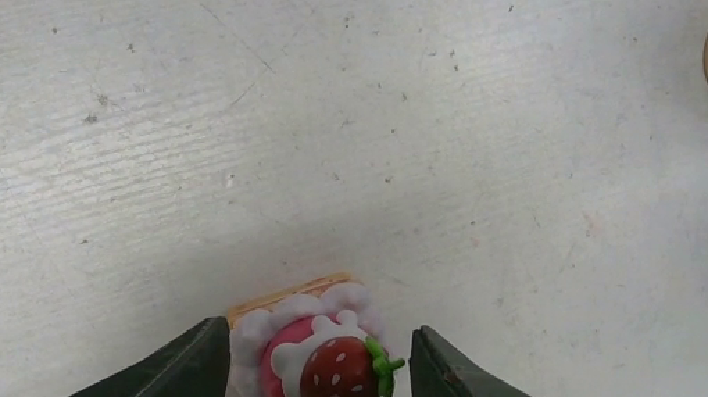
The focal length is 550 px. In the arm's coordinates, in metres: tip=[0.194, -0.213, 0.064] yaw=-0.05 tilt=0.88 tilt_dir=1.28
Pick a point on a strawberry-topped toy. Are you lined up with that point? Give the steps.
Strawberry-topped toy: pixel (313, 364)
Where the gripper would land, going straight down: (317, 335)
Gap right in the picture ≈ -0.004 m
Gap up in the picture ≈ -0.005 m
Picture right, in the arm's axes = (cos(yaw), sin(yaw)) = (cos(-0.05), sin(-0.05)) = (0.999, -0.050)
Picture up, in the arm's axes = (-sin(yaw), cos(yaw)) = (0.050, 0.999)
Move = gap right × picture right + gap up × picture up = -0.004 × (0.999, -0.050) + (-0.005) × (0.050, 0.999) = (-0.004, -0.005) m
Goal = tip + move = (0.194, -0.213) + (-0.004, -0.005) = (0.190, -0.218) m
Length of the move = √((-0.004)² + (-0.005)²) = 0.006 m
Lined up (within 0.02 m)? 0.006 < 0.02, so yes
